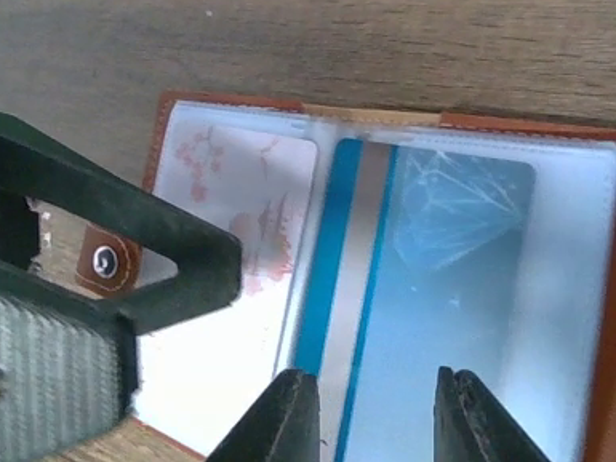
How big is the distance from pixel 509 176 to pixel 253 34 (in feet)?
0.321

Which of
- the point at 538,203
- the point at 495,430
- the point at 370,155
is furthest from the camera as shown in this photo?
the point at 370,155

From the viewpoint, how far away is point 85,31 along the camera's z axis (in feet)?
0.784

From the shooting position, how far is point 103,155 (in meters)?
0.228

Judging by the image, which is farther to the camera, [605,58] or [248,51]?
[248,51]

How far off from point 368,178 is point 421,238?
21mm

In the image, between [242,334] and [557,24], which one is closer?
[557,24]

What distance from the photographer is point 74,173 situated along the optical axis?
5.67 inches

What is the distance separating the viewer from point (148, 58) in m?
0.216

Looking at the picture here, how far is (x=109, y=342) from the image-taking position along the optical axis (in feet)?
0.285

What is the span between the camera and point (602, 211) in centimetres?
11.6

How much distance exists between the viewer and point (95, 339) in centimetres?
8.6

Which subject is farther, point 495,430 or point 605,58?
point 605,58

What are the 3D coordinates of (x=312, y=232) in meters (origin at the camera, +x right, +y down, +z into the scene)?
(0.002, 0.000, 0.160)

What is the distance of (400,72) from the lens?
0.518 feet

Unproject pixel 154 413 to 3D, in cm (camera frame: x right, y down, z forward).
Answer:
(-4.4, 5.2, 18.9)

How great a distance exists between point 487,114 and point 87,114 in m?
0.154

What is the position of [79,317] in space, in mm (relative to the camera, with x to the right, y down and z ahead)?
(-30, 11, 87)

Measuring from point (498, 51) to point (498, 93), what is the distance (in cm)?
1.0

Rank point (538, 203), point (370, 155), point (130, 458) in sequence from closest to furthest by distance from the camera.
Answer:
1. point (538, 203)
2. point (370, 155)
3. point (130, 458)

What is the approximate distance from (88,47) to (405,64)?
0.136 metres

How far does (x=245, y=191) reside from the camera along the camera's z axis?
17.3 centimetres
